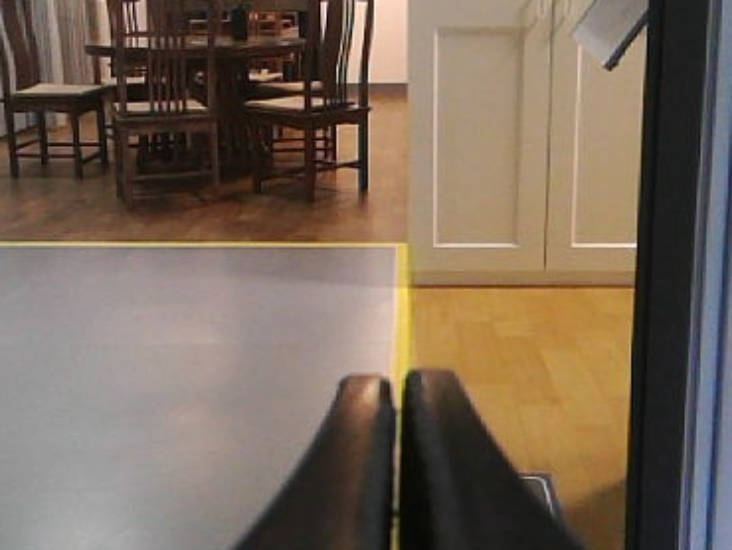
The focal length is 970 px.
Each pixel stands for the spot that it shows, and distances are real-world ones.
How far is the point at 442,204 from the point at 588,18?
237.8 cm

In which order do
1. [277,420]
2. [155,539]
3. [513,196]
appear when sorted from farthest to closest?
[513,196], [277,420], [155,539]

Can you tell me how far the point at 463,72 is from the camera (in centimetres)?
344.4

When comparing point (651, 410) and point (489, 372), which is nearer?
point (651, 410)

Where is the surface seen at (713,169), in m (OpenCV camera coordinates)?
(0.239, -0.073, 0.665)

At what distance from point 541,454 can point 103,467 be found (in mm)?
1014

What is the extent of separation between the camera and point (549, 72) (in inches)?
133.57

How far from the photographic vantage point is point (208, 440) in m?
2.425

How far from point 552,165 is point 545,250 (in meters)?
0.321

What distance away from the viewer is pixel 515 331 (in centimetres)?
316.8

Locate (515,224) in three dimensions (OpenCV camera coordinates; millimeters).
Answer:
(553, -187, 3602)

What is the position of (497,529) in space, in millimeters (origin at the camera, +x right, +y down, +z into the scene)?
(11, 21, 84)

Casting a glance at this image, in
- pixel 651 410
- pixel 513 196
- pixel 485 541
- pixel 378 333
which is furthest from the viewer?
pixel 513 196

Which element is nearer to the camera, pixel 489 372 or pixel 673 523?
pixel 673 523

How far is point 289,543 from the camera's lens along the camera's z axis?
8.2 cm

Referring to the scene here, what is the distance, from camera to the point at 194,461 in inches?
91.37

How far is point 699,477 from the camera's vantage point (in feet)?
2.353

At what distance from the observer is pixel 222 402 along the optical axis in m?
2.637

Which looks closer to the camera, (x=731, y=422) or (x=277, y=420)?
(x=731, y=422)

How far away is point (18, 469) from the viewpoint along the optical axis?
7.572ft

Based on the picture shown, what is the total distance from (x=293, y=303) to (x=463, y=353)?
0.734 metres

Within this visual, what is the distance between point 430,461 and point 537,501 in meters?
0.013

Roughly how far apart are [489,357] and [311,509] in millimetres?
2906
